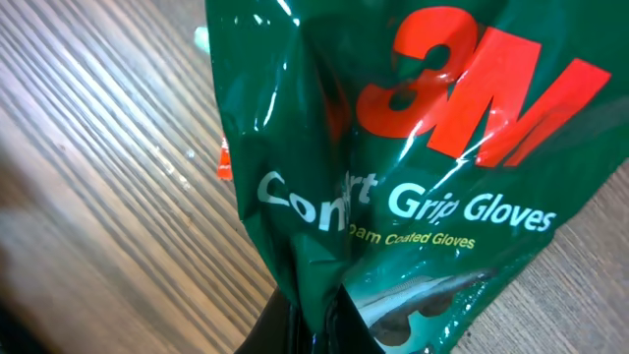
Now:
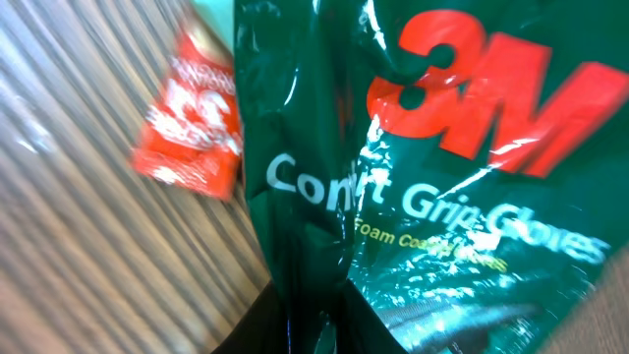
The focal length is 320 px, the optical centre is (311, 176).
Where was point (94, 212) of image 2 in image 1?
[203, 207]
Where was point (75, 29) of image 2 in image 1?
[172, 98]
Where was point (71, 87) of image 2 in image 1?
[176, 133]
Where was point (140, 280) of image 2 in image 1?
[236, 249]
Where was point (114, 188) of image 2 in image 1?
[210, 190]
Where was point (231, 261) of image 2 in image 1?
hidden
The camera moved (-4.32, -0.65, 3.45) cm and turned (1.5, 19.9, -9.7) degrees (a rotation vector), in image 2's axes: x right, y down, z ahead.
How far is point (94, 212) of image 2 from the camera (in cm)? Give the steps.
In image 1: (203, 207)
Lens distortion: small
Corrected for the turn = (203, 207) rotated by (-1.5, -19.9, 9.7) degrees = (50, 190)
Shift in x = 50 − 94 = -44 px
Pixels from centre = 50 − 311 = -261 px
Depth = (focal length × move right − pixels from centre × move ahead) ÷ shift = (320 × (-4.32) − (-261) × 3.45) ÷ (-44) = (-1382.4 − (-900.45)) ÷ (-44) = -481.95 ÷ (-44) = 11.0 cm
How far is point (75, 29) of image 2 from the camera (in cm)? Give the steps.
In image 1: (172, 98)
Lens distortion: small
Corrected for the turn = (172, 98) rotated by (-1.5, -19.9, 9.7) degrees = (32, 50)
Shift in x = 32 − 75 = -43 px
Pixels from centre = 32 − 311 = -279 px
Depth = (focal length × move right − pixels from centre × move ahead) ÷ shift = (320 × (-4.32) − (-279) × 3.45) ÷ (-43) = (-1382.4 − (-962.55)) ÷ (-43) = -419.85 ÷ (-43) = 9.8 cm
